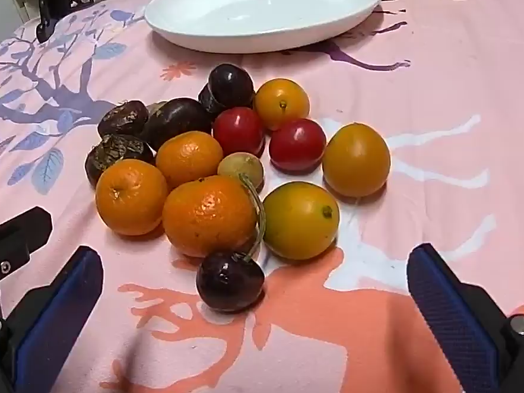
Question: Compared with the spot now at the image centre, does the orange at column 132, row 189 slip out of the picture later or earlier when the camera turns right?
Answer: earlier

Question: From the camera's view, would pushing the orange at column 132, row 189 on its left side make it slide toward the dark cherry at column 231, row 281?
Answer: yes

